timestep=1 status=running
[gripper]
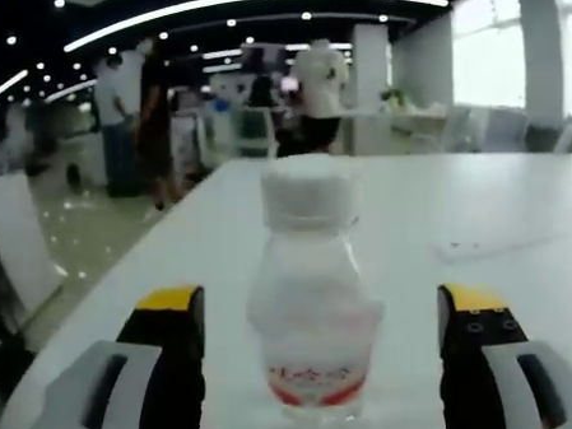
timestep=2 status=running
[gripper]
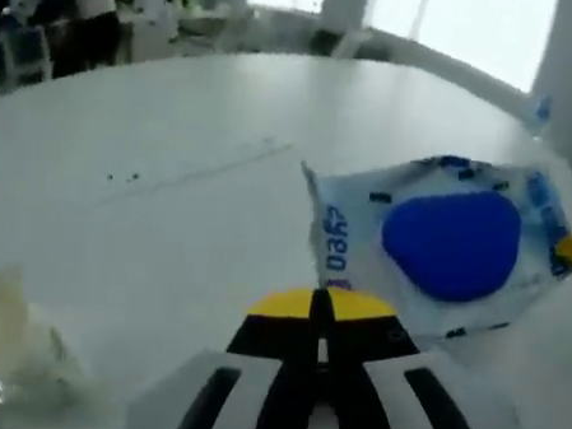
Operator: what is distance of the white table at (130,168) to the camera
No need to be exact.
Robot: Roughly 1 ft
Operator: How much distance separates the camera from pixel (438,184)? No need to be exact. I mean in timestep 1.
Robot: Roughly 2 ft
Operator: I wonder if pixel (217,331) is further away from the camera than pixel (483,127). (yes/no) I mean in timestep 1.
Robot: No
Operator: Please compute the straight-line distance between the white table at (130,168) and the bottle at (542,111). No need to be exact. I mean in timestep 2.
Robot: Roughly 5 ft
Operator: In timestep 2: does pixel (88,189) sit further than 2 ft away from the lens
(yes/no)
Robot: No
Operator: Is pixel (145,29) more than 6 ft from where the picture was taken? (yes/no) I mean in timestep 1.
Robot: Yes
